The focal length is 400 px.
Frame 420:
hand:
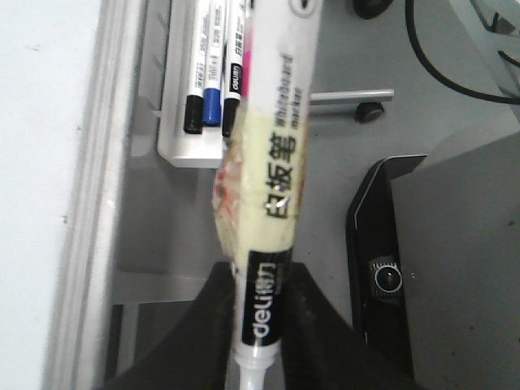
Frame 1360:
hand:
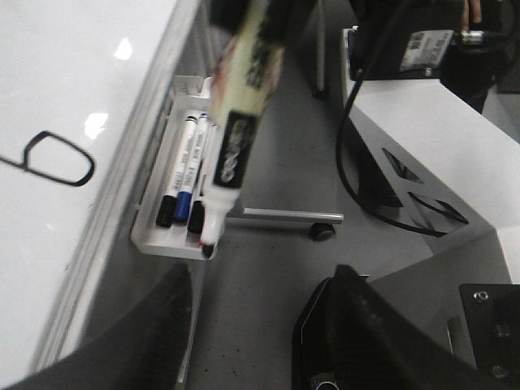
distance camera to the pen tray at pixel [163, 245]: 0.41 m
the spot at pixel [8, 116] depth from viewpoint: 0.22 m
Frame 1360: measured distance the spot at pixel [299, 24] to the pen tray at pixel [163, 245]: 0.31 m
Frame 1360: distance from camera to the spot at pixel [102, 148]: 0.25 m
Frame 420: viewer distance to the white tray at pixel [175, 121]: 0.36 m
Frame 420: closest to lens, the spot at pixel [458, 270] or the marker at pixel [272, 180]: The marker at pixel [272, 180]
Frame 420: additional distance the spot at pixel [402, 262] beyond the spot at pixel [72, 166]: 0.72 m
